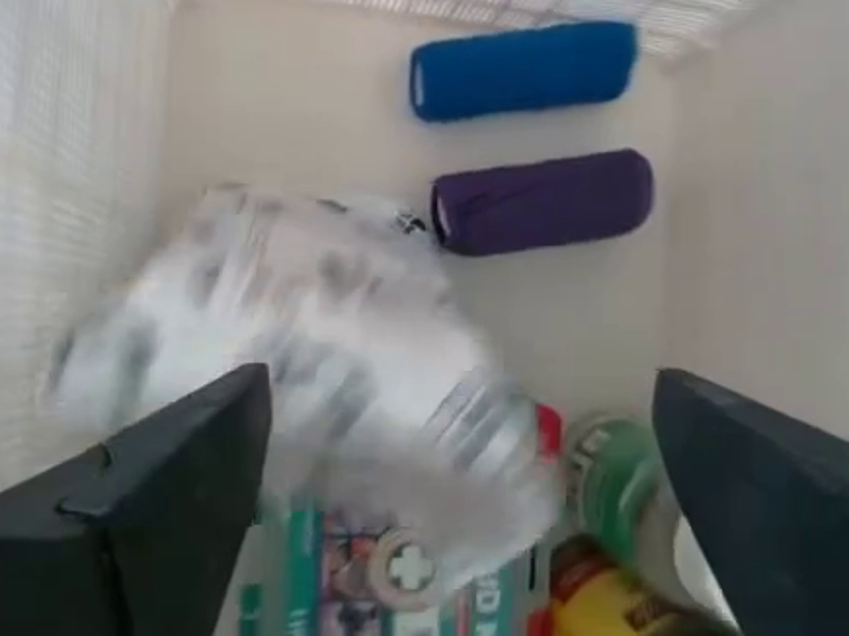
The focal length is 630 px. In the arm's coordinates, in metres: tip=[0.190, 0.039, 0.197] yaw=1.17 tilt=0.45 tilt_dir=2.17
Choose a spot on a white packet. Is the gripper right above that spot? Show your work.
White packet: pixel (305, 373)
Where the gripper would land: (389, 366)
Offset right in the picture ≈ -0.023 m
Offset up in the picture ≈ -0.003 m
Picture right, in the arm's axes = (cos(yaw), sin(yaw)) = (cos(1.17), sin(1.17)) = (0.390, 0.921)
Picture up, in the arm's axes = (-sin(yaw), cos(yaw)) = (-0.921, 0.390)
Move = offset right × picture right + offset up × picture up = -0.023 × (0.390, 0.921) + (-0.003) × (-0.921, 0.390) = (-0.006, -0.022) m
Target = tip + move = (0.190, 0.039) + (-0.006, -0.022) = (0.184, 0.017) m
Distance to move = √((-0.006)² + (-0.022)²) = 0.023 m
Lined up (within 0.02 m)? 0.023 ≥ 0.02, so no
